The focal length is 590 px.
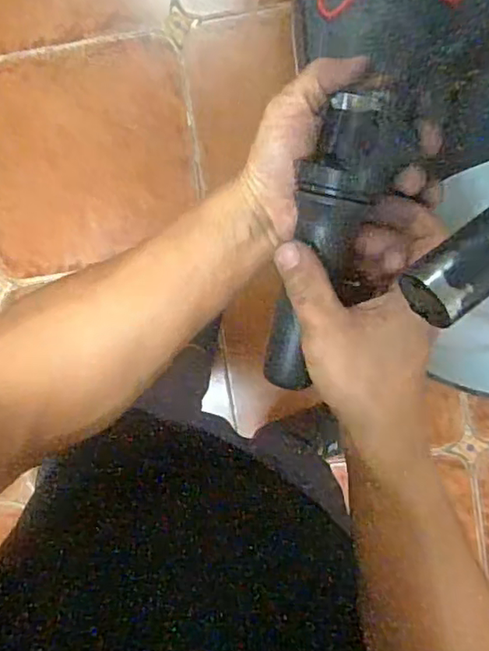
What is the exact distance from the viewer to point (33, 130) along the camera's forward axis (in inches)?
48.00

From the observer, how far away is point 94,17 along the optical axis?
1193 mm

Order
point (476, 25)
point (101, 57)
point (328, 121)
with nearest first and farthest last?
point (328, 121) < point (476, 25) < point (101, 57)

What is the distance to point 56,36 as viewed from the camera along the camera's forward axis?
1.190 metres

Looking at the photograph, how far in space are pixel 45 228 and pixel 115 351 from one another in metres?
1.004

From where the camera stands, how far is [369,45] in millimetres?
852

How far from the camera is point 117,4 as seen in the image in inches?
46.83

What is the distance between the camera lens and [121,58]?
1.196 meters

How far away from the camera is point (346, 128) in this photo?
328mm

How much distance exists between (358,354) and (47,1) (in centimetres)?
122.2

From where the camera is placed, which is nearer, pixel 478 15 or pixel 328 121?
pixel 328 121

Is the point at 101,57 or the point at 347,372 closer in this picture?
the point at 347,372

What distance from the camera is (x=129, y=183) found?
1218 mm

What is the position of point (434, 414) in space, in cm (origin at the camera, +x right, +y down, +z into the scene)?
(38.6, 18.0, 125.5)

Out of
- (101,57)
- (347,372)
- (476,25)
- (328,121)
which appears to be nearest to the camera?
(347,372)

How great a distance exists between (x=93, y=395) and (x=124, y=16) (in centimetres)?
111.8

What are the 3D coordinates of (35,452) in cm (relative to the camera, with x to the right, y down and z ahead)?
(-11.2, 6.7, 30.9)

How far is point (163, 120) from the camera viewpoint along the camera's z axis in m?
1.196

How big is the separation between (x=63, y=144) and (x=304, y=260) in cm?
106.4

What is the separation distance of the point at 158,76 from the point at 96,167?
9.01 inches

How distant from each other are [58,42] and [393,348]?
116.8cm

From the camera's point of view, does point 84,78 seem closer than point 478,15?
No

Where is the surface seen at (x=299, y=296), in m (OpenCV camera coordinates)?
(0.028, -0.016, 0.313)
